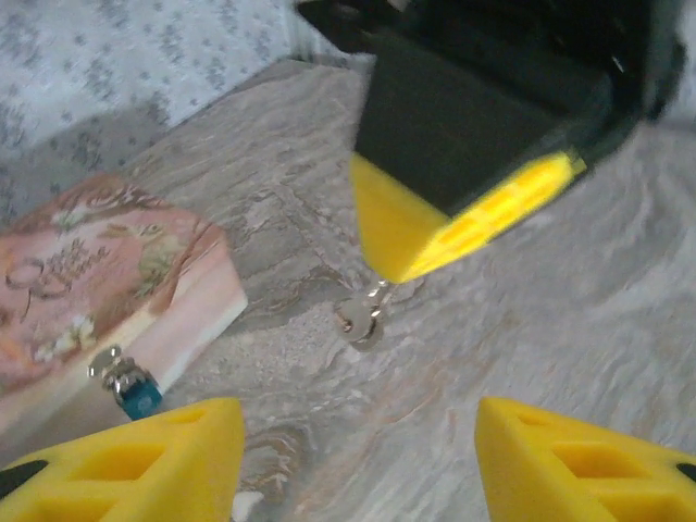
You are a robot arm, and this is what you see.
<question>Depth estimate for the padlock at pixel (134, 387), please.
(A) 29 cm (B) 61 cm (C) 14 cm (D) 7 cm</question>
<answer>A</answer>
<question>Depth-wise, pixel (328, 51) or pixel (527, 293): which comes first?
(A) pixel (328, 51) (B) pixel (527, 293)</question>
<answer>B</answer>
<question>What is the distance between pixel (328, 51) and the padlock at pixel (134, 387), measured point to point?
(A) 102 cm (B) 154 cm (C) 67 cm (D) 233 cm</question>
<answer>C</answer>
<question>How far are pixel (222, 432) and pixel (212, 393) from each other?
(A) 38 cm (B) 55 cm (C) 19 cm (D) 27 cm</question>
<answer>D</answer>
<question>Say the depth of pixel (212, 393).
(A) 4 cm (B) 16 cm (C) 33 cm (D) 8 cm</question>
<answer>C</answer>
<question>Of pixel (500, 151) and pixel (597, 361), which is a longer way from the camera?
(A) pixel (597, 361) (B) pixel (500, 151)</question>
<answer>A</answer>
